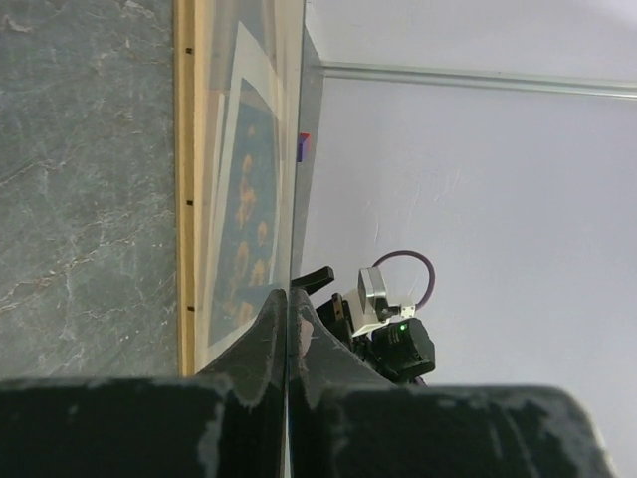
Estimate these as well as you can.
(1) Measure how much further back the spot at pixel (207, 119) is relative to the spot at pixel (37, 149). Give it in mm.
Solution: around 176mm
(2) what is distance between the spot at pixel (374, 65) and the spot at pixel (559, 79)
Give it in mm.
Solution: around 391mm
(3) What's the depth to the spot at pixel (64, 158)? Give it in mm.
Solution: around 230mm
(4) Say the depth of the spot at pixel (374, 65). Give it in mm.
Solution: around 974mm
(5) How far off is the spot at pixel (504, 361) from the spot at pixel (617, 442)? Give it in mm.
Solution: around 306mm
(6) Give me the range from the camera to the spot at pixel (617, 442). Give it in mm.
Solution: around 1003mm
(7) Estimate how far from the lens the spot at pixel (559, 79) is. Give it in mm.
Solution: around 937mm
